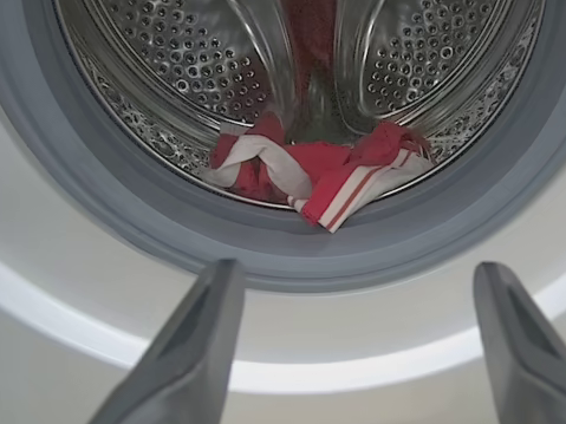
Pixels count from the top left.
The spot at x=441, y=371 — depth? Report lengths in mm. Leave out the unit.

387

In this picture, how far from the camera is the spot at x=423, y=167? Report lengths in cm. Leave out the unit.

40.5

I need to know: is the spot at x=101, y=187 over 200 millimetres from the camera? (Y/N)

Y

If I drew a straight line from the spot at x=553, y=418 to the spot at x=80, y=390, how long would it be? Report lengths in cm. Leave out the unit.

37.6

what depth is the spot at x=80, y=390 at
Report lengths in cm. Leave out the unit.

39.2

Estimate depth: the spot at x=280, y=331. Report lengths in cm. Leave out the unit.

39.2

